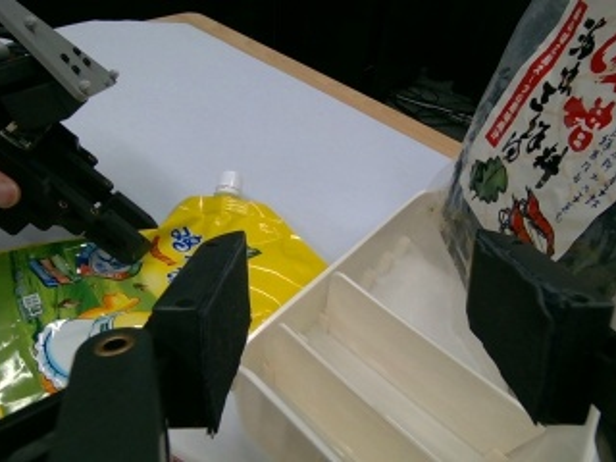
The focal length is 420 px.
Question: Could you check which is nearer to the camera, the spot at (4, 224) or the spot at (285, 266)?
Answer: spot at (4, 224)

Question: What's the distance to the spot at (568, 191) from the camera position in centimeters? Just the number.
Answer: 18

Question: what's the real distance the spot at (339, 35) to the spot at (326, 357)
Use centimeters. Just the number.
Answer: 159

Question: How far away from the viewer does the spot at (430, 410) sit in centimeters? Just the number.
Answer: 24

